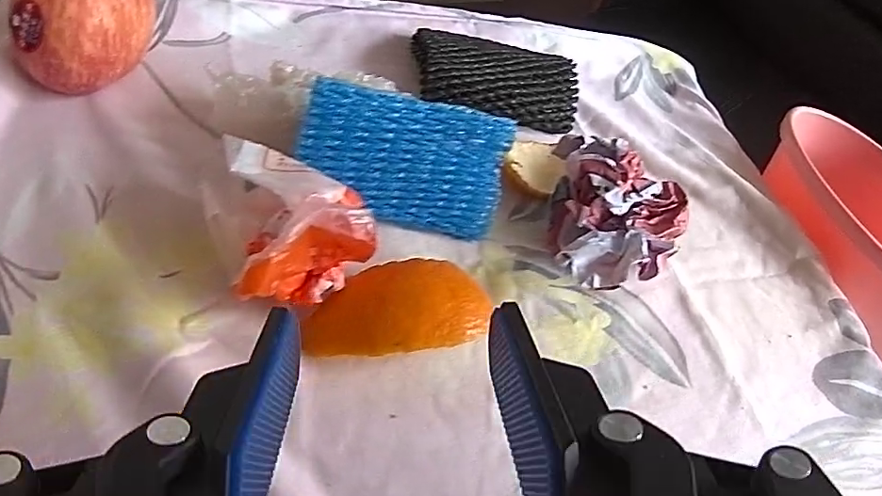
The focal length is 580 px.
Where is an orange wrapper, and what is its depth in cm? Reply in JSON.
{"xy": [309, 248], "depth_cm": 19.1}
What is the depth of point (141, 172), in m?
0.245
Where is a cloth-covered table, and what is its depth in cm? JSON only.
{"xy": [403, 479], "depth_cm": 17.2}
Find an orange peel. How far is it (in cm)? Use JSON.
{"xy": [399, 305], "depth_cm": 20.3}
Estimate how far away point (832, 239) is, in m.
0.299
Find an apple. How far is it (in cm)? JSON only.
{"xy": [83, 27], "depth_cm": 24.1}
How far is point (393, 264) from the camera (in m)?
0.219
